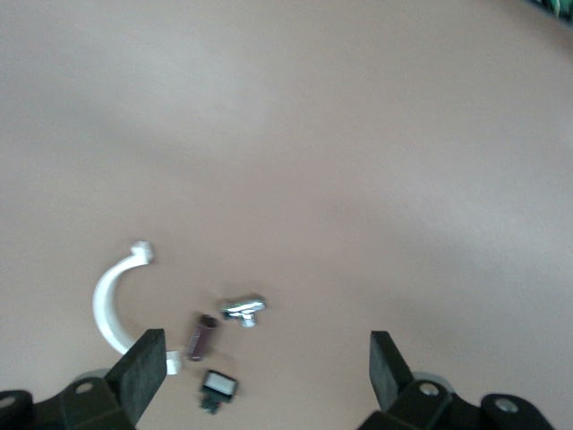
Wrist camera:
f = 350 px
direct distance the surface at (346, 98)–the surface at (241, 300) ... 0.311m.
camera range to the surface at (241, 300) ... 0.500m.
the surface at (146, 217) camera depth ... 0.481m.
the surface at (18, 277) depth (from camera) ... 0.508m.
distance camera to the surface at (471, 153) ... 0.446m.
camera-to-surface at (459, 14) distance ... 0.415m.
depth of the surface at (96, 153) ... 0.466m.
